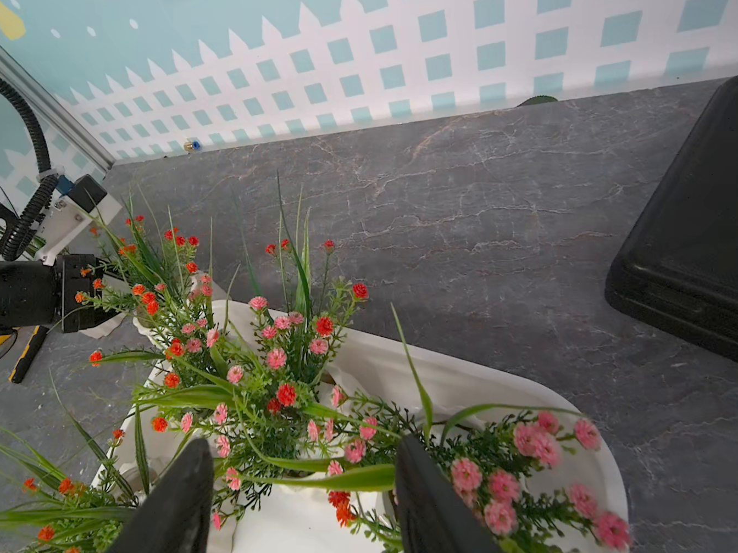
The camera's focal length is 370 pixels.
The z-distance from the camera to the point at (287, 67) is 51.7 centimeters.
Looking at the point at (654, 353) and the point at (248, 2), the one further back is the point at (248, 2).
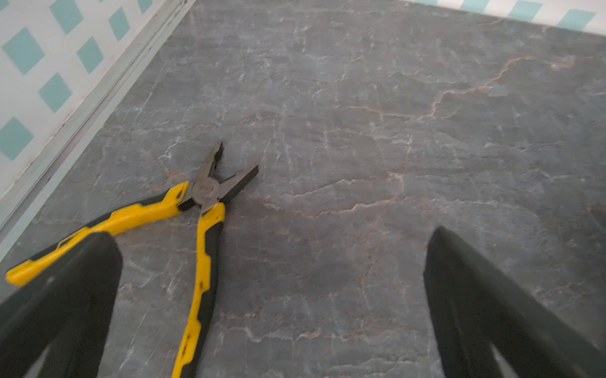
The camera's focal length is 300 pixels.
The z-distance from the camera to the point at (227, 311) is 20.6 centimeters.
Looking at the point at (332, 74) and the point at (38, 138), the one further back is the point at (332, 74).
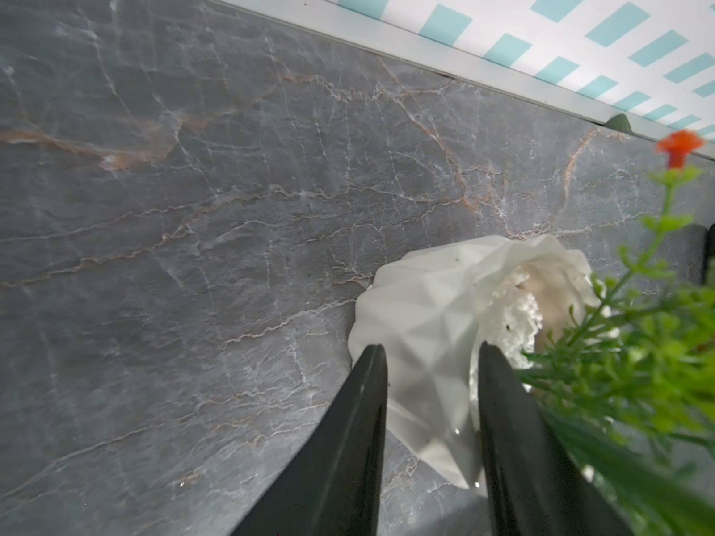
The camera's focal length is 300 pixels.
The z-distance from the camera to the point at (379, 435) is 8.3 centimeters.
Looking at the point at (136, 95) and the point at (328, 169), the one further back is the point at (328, 169).
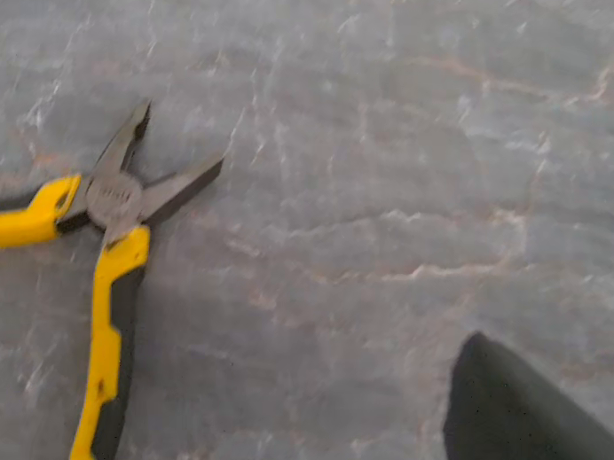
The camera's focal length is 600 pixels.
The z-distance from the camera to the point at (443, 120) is 32.2 centimeters.
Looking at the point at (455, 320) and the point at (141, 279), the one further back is the point at (455, 320).
